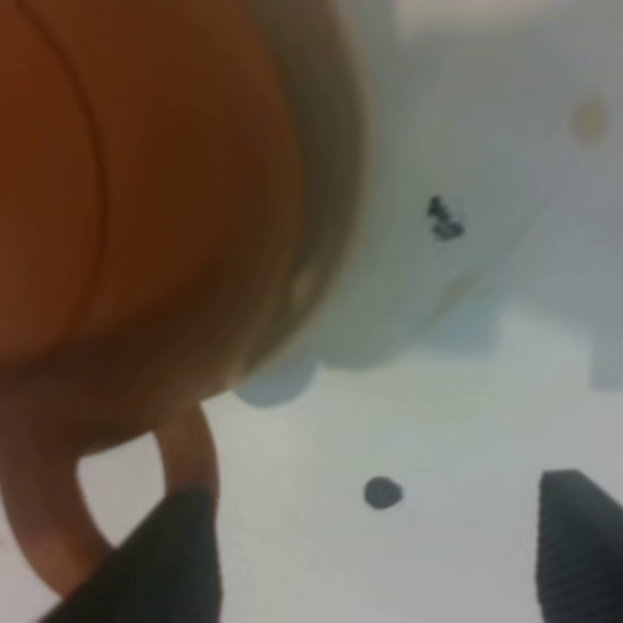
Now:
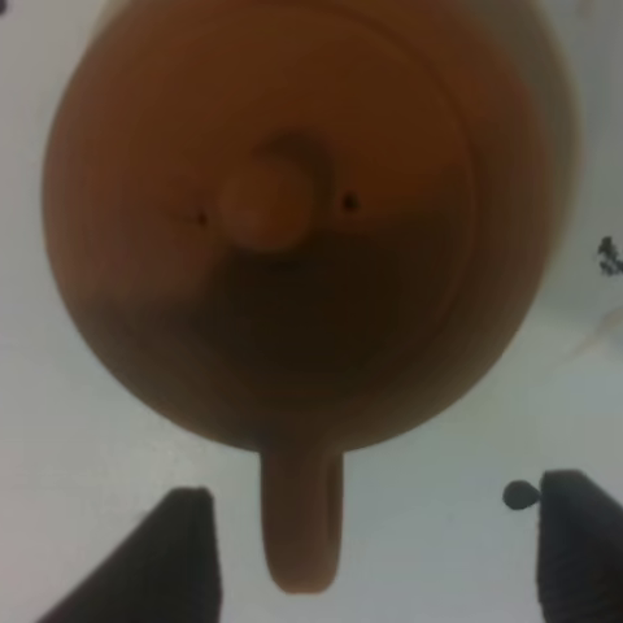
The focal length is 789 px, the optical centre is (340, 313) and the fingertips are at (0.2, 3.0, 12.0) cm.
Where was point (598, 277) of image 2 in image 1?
[433, 243]
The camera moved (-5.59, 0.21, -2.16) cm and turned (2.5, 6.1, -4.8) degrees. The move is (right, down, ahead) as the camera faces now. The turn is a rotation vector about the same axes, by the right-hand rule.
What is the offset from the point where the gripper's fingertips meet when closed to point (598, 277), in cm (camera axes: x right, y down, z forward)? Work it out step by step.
Match in image 1: (433, 243)
Lens distortion: small
Without the rotation = (433, 243) rotated by (-2.5, -6.1, 4.8) degrees = (353, 282)
Disparity in x = 353 - 598 = -245 px
Pixels from centre = 353 - 340 = 13 px
Depth = (focal length * move right - pixels from centre * move ahead) / disparity = (789 * (-5.59) - 13 * (-2.16)) / (-245) = (-4410.51 - (-28.08)) / (-245) = -4382.43 / (-245) = 17.9 cm
Right of the camera = (x - centre x) * depth / focal length = (598 - 340) * 17.9 / 789 = 5.9 cm
Down from the camera = (y - centre y) * depth / focal length = (277 - 313) * 17.9 / 789 = -0.8 cm
From the fingertips = (right, down, depth) - fingertips = (5.9, -0.8, 17.9) - (0.2, 3.0, 12.0) = (5.7, -3.8, 5.9) cm
Would closing now pinch that exact spot? no
